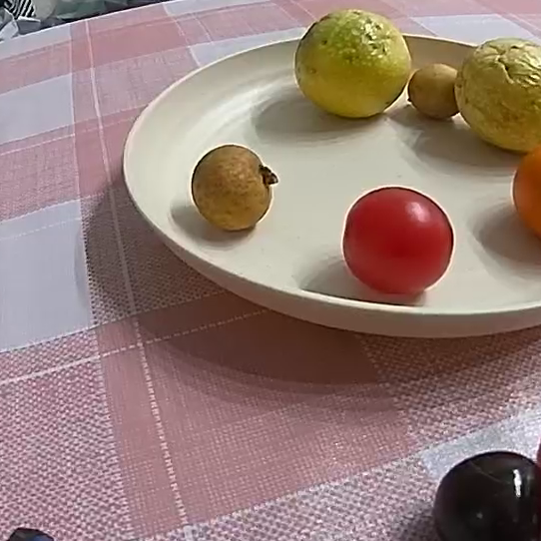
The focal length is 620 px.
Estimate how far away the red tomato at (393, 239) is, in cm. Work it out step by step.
Actual span ≈ 3.1 cm
Edges: (345, 231), (453, 251)
Span in pixels = √((453 - 345)² + (251 - 231)²) = 110 px
Distance = focal length × actual span / span in pixels = 620 × 3.1 / 110 = 17.5 cm
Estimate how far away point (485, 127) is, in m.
0.22
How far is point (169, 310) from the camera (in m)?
0.19
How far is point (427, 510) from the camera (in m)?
0.14
